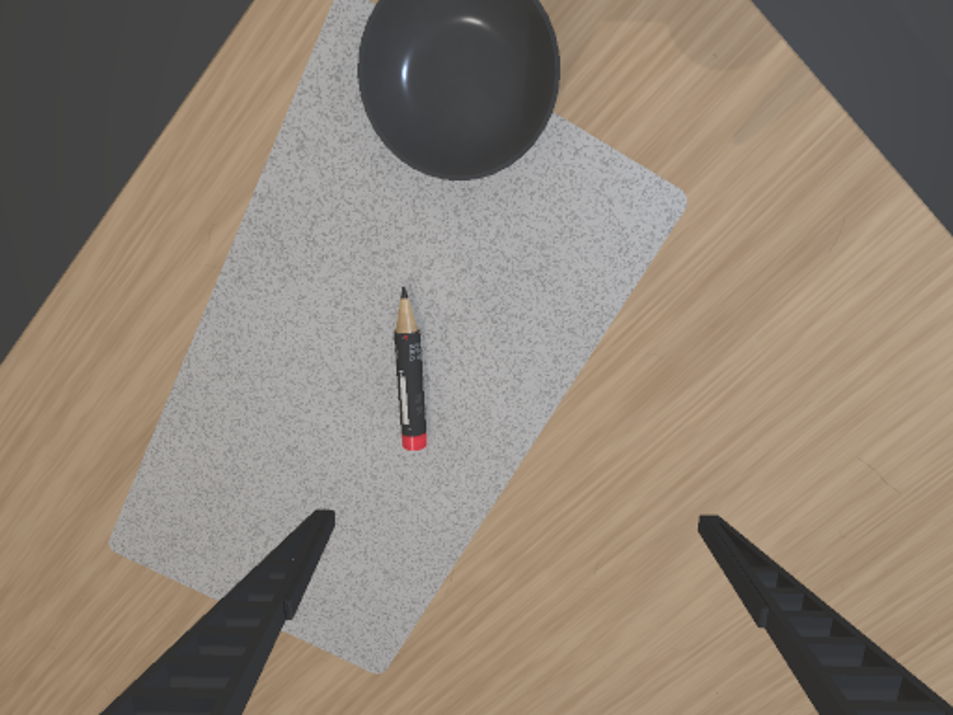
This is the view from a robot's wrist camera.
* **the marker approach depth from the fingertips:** 0.235 meters
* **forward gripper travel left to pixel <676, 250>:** 0.247 meters
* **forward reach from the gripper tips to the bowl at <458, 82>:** 0.244 meters
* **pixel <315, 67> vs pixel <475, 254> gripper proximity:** pixel <475, 254>
